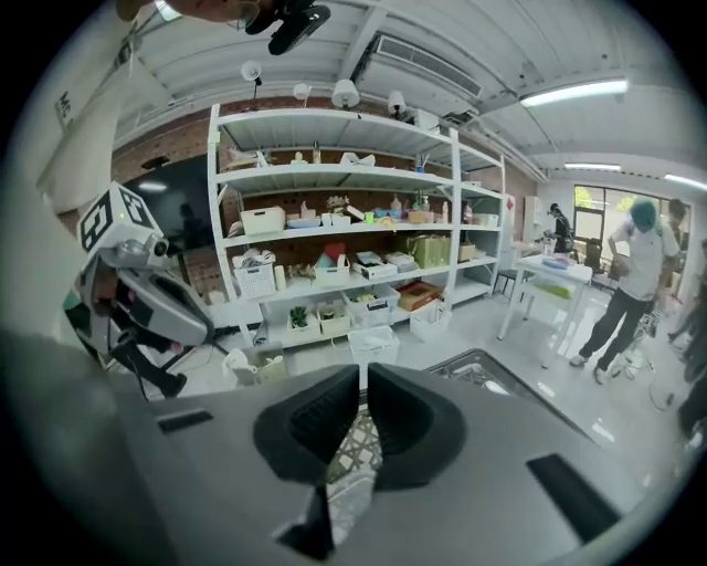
<question>Distance of the shelves at [355, 229] from the lens? Use meters.</question>
<answer>~1.20 m.</answer>
<question>How far from the camera would you say point [341, 238] is? Use meters.</question>
<answer>~1.83 m.</answer>
<question>How far off is point [401, 328] from whoever took this picture? Use meters.</question>
<answer>~1.67 m.</answer>
